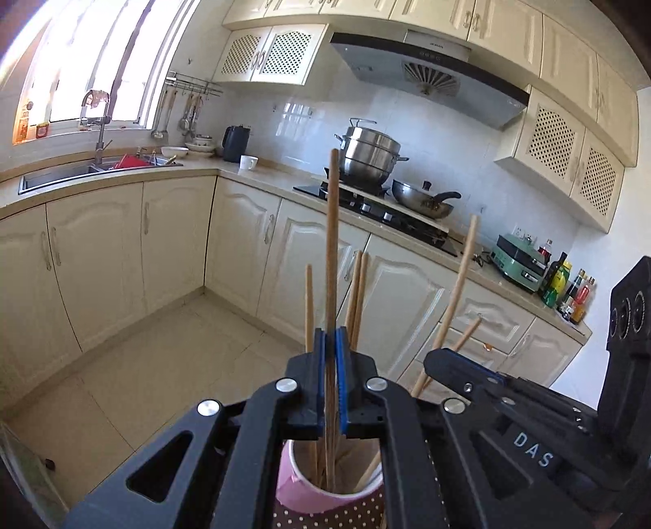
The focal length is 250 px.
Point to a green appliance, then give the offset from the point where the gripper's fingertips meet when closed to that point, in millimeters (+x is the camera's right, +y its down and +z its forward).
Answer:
(519, 265), offset (831, -70, 721)

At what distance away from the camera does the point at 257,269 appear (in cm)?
118.2

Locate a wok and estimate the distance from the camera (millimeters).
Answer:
(423, 200), 945 millimeters

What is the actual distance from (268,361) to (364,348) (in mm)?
475

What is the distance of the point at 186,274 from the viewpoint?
120.0cm

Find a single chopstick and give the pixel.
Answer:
(333, 244)

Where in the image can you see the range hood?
(431,53)

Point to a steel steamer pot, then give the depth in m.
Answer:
(370, 157), 1.025 m

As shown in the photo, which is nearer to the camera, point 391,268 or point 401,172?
point 391,268

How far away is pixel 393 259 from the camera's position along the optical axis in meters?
0.923

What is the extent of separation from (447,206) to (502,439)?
1096 millimetres

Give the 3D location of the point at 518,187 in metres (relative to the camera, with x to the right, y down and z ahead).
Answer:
(1.100, -0.496, 1.071)

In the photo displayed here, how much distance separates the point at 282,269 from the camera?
44.36 inches

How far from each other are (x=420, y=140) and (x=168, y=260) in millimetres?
1483

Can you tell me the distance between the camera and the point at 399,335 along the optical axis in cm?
102.0

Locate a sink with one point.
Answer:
(61, 175)

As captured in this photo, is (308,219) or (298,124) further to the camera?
(298,124)

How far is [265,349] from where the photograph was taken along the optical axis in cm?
122.2

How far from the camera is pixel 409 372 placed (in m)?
1.066

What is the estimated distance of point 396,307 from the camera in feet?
3.226

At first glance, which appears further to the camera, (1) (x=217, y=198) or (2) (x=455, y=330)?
(1) (x=217, y=198)

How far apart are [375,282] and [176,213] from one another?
92.2 centimetres

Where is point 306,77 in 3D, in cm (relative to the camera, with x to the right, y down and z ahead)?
(-10.9, -102.6, 101.2)
